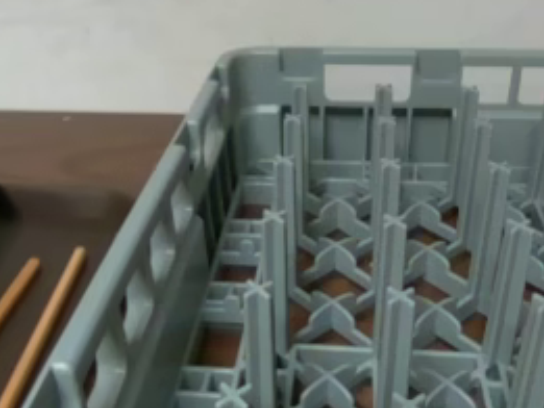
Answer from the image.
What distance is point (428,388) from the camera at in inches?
12.2

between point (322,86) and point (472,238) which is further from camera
point (322,86)

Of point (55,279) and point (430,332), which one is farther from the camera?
point (55,279)

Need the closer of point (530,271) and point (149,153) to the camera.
point (530,271)

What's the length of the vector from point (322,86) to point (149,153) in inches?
6.4

